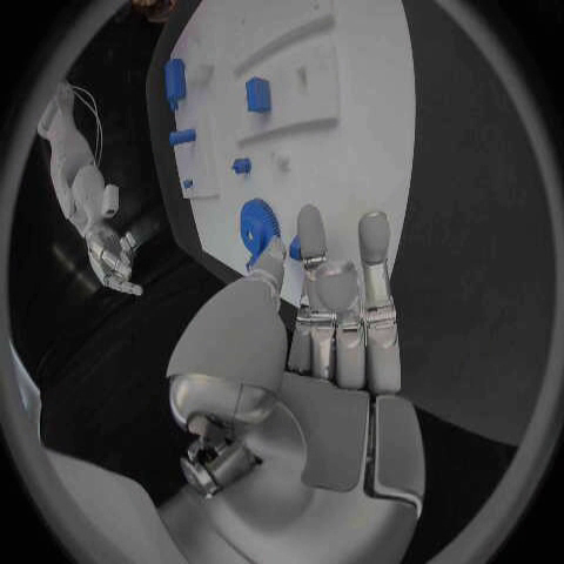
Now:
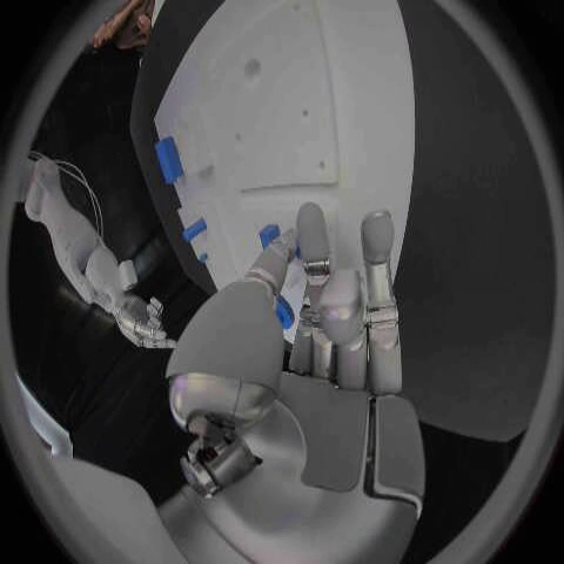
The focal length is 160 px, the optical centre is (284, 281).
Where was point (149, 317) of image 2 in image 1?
[120, 252]
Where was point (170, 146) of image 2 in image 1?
[179, 66]
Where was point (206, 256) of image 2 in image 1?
[191, 184]
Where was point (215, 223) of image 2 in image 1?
[205, 132]
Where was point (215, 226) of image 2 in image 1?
[205, 135]
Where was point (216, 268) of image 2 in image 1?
[200, 202]
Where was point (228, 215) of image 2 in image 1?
[219, 114]
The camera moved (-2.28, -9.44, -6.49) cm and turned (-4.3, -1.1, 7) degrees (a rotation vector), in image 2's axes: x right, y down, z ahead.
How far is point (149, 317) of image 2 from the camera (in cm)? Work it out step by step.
Match in image 1: (120, 252)
Lens distortion: too large to triangulate
Depth: about 29.3 cm
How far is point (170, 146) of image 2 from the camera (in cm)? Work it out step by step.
Match in image 1: (179, 66)
Lens distortion: too large to triangulate
Depth: about 17.4 cm
